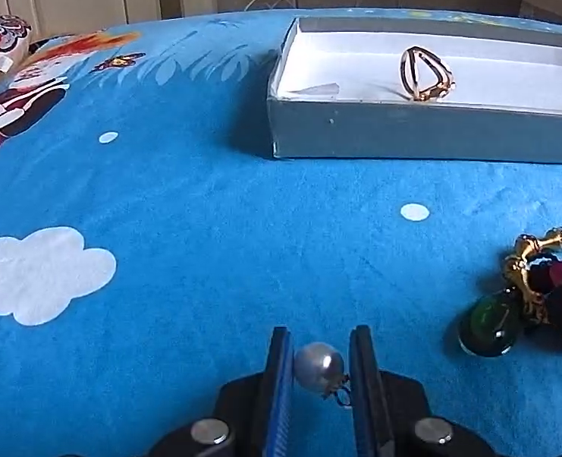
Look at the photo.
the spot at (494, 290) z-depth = 16 centimetres
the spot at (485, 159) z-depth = 23 centimetres
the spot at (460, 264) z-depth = 17 centimetres
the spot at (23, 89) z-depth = 36 centimetres
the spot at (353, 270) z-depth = 18 centimetres
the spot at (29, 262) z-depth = 19 centimetres
